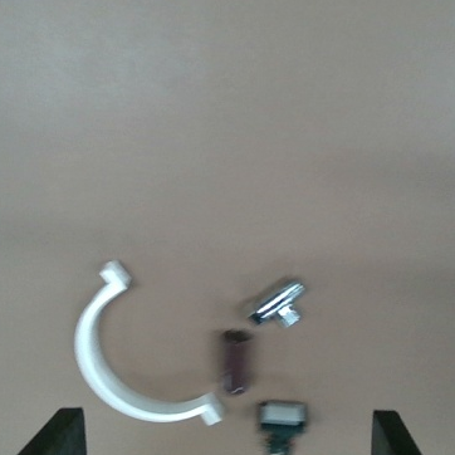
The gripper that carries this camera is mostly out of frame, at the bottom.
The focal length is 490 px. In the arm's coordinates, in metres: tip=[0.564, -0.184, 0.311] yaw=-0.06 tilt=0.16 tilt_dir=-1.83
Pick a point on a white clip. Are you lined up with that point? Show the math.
White clip: pixel (94, 365)
Spot straight below the gripper: (258, 237)
Offset right in the picture ~ -0.174 m
Offset up in the picture ~ -0.133 m
Picture right, in the arm's axes = (cos(yaw), sin(yaw)) = (cos(-0.06), sin(-0.06)) = (0.998, -0.060)
Picture up, in the arm's axes = (-sin(yaw), cos(yaw)) = (0.060, 0.998)
Move = offset right * picture right + offset up * picture up = -0.174 * (0.998, -0.060) + (-0.133) * (0.060, 0.998) = (-0.182, -0.122) m
Target = tip + move = (0.564, -0.184) + (-0.182, -0.122) = (0.382, -0.306) m
Length of the move = sqrt((-0.182)**2 + (-0.122)**2) = 0.219 m
Lined up (within 0.02 m)? 0.219 >= 0.02, so no
